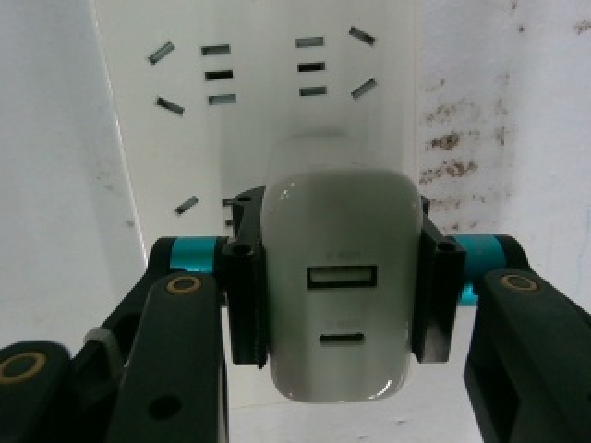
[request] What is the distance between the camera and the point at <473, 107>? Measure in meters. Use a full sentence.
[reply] The distance from the camera to the point at <473, 107> is 0.146 meters.
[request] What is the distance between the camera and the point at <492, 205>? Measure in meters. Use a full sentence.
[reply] The distance from the camera to the point at <492, 205> is 0.158 meters.
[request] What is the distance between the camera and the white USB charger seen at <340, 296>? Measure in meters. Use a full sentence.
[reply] The distance from the camera to the white USB charger seen at <340, 296> is 0.083 meters.
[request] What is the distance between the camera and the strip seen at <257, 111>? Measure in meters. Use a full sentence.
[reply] The distance from the camera to the strip seen at <257, 111> is 0.111 meters.
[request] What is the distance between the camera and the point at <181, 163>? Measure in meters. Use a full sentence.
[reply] The distance from the camera to the point at <181, 163> is 0.114 meters.
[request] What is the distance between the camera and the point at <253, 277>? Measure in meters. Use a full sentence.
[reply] The distance from the camera to the point at <253, 277> is 0.079 meters.
